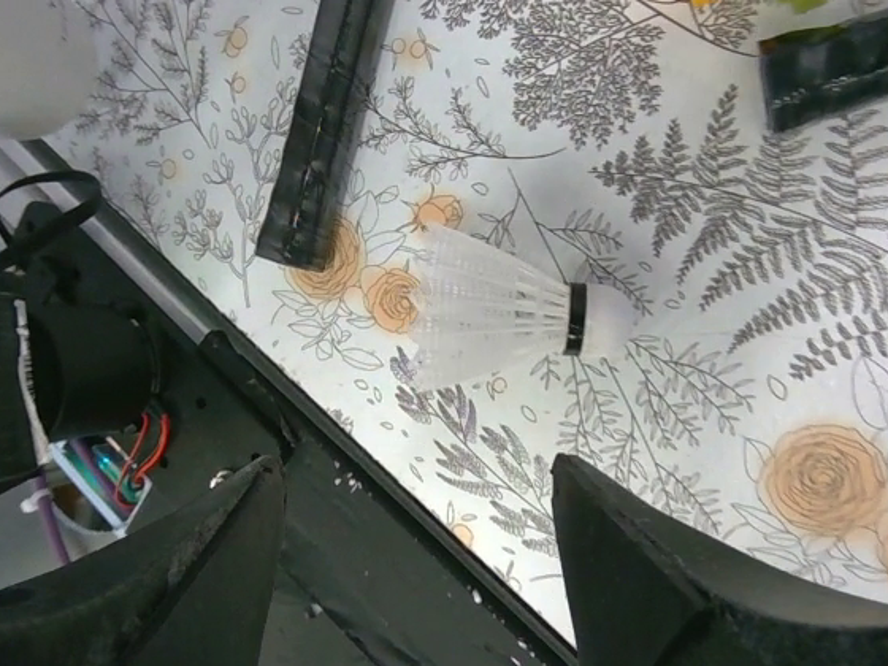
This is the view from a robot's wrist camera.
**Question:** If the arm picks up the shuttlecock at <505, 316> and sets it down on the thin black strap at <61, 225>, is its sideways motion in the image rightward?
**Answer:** no

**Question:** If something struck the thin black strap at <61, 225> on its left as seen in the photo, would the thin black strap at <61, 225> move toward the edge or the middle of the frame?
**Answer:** the middle

